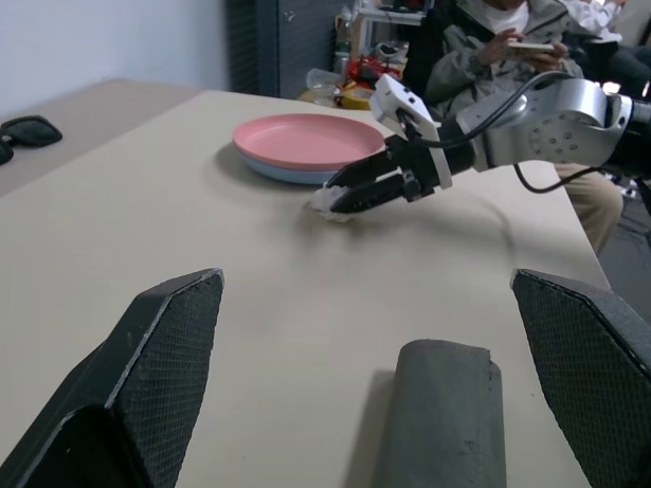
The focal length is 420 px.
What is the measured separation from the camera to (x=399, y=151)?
0.372 m

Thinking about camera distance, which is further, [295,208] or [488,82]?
[488,82]

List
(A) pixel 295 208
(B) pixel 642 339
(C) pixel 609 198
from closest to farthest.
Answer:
(B) pixel 642 339, (A) pixel 295 208, (C) pixel 609 198

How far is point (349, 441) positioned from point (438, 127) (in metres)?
0.273

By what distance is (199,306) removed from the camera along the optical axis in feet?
0.291

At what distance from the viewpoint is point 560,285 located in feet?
0.271

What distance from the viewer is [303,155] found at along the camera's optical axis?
1.753 feet

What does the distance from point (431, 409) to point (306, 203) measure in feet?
0.889

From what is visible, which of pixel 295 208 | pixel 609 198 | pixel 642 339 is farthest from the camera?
pixel 609 198

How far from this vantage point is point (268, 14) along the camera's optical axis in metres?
1.051

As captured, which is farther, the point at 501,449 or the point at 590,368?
the point at 501,449

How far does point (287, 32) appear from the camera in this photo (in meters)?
1.120

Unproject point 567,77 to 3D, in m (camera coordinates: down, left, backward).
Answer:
(-0.142, -0.206, -0.351)

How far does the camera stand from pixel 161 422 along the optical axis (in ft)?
0.224

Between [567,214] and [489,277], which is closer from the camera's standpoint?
[489,277]

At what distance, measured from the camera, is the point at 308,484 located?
0.206m

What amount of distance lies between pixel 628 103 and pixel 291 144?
0.367 m

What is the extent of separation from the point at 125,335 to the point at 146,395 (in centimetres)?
1.0

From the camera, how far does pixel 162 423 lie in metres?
0.069

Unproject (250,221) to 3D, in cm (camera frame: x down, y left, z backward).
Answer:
(-2.1, 7.2, -40.5)

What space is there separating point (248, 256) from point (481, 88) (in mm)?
1021

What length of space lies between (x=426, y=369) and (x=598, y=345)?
0.171 metres

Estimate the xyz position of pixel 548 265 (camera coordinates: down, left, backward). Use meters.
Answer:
(0.019, -0.201, -0.374)
